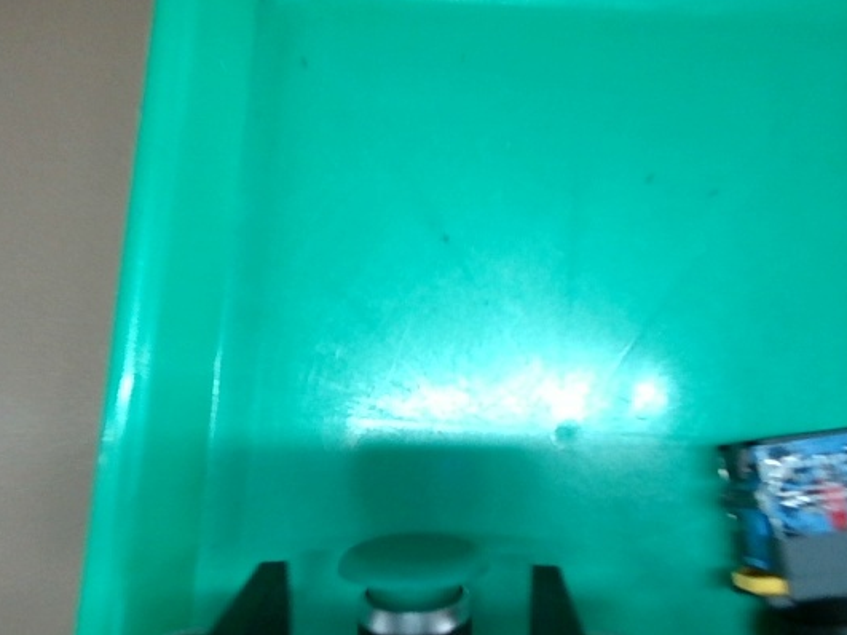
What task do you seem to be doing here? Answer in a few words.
Picking items from a bin
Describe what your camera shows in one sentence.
A shiny, mostly empty green tray is seen from above, with dark gripper parts at the bottom edge and a partly visible, blurry blue and black object at the lower right.
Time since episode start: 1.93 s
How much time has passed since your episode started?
1.93 s have passed since the episode started.
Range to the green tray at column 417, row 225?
approx. 19.0 cm
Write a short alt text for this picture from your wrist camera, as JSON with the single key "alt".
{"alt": "Overhead view of a glossy green tray with a colourful object at the right edge and gripper parts at the bottom"}
